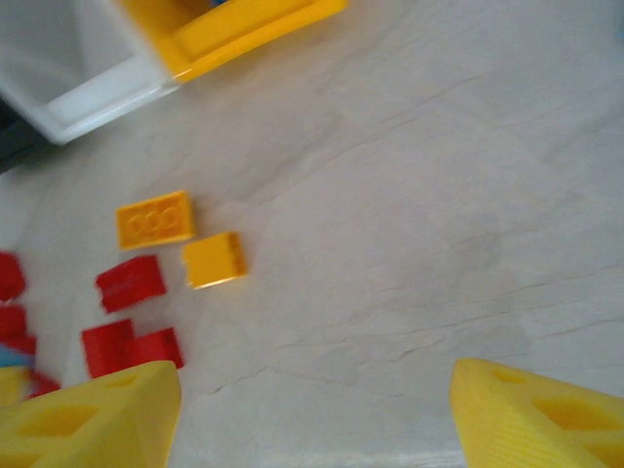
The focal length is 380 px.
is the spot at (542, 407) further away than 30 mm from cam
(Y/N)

Y

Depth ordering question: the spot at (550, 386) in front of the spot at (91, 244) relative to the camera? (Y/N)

Y

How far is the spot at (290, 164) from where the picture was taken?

254 mm

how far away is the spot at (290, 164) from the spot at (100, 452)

210 mm

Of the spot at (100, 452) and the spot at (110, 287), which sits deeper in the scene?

the spot at (110, 287)

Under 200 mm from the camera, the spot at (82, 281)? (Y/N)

N

